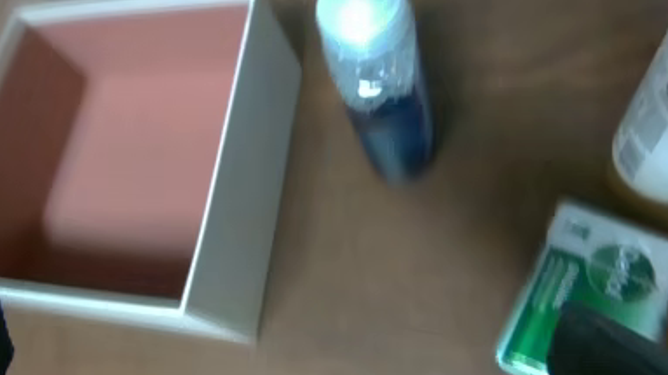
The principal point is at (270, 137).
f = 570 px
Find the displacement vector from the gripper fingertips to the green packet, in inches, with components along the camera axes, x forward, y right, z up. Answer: [6.5, 6.2, -1.0]
